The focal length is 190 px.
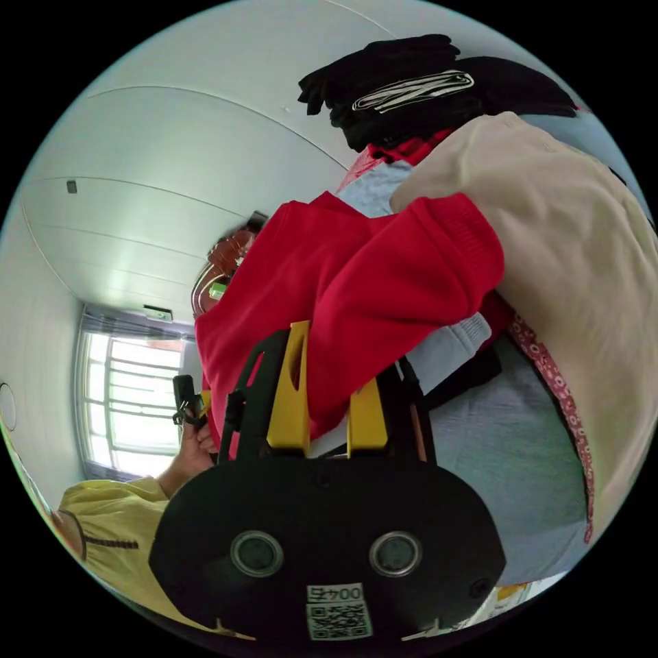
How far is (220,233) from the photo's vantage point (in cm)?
91.0

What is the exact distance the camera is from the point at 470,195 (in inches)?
5.26

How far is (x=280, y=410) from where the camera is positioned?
68 mm

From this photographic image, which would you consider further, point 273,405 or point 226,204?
point 226,204

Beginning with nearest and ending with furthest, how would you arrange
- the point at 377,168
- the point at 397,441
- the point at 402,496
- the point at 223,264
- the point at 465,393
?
the point at 402,496 < the point at 397,441 < the point at 465,393 < the point at 377,168 < the point at 223,264

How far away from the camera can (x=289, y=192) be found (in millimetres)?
744

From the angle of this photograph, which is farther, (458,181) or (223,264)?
(223,264)

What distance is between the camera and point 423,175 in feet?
0.587

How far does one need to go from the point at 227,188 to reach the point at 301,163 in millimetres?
362

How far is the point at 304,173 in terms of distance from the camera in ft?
2.117

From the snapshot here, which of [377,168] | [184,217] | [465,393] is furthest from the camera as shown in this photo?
[184,217]

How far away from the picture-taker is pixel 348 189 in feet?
1.667

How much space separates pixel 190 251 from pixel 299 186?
0.840 m

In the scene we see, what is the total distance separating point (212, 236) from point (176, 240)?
0.256 m

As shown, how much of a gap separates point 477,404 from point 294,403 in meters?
0.229

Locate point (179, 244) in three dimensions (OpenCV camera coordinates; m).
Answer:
(-0.971, -0.555, 0.888)

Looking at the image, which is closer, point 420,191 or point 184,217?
point 420,191

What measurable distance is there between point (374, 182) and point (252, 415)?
1.935 feet

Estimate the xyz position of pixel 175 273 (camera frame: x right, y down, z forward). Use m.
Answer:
(-1.242, -0.464, 1.145)

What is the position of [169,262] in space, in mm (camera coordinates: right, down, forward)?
(-1180, -501, 1014)

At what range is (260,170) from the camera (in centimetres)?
59.4

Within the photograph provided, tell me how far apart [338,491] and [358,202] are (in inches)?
22.97

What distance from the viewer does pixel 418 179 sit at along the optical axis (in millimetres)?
185
